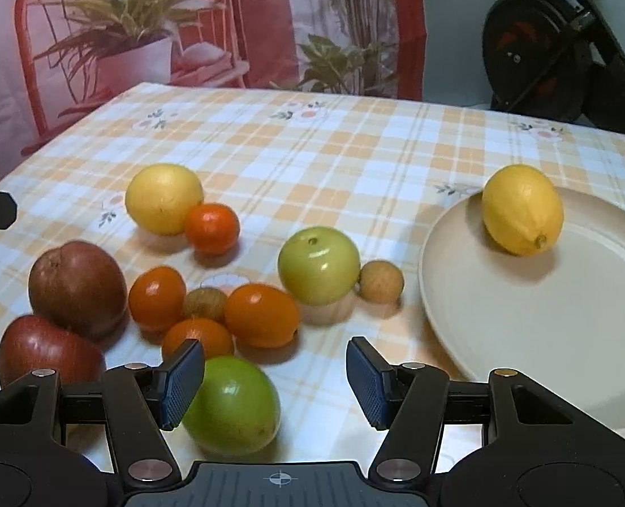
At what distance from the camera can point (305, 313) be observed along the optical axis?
252mm

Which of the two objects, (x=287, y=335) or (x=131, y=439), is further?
(x=287, y=335)

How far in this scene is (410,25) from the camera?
0.925m

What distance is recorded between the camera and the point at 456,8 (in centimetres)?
128.2

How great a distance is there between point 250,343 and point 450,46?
150.9 centimetres

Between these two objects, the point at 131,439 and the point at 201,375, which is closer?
the point at 131,439

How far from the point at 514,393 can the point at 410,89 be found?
1091 millimetres

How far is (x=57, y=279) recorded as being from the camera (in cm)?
21.5

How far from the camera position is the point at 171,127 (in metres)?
0.478

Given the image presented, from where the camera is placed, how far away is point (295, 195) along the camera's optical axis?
34.5 centimetres

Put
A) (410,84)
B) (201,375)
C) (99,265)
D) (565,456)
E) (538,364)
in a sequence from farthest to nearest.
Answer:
(410,84) > (99,265) > (538,364) > (201,375) > (565,456)

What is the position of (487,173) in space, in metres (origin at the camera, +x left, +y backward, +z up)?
(-0.156, -0.347, 0.070)

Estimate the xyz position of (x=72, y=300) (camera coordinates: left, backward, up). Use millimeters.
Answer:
(138, -216, -28)

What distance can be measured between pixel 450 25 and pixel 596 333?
1.455 m

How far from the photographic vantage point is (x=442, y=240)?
261mm

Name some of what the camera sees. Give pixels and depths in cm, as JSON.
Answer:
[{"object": "beige plate", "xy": [578, 305], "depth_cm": 22.5}]

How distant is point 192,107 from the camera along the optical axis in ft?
1.704

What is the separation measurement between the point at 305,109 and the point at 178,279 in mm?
303
